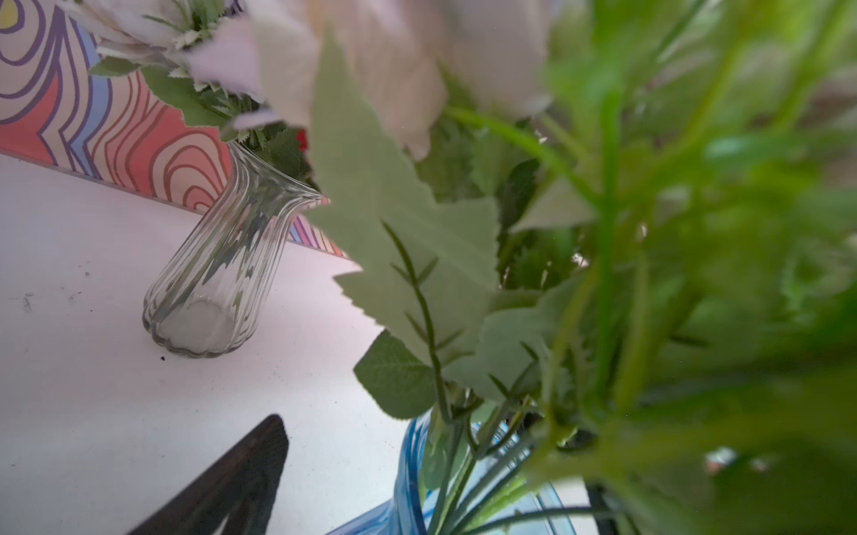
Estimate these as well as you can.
Query: Give the lateral move that would center the gripper on the vase at pixel column 203, row 302.
Result: Measured sideways from the fingers, the position of the vase at pixel column 203, row 302 is 22 cm left.
Query: if the hand moves 10 cm straight ahead, does it still fall short of the vase at pixel column 203, row 302
True or false?
Result: True.
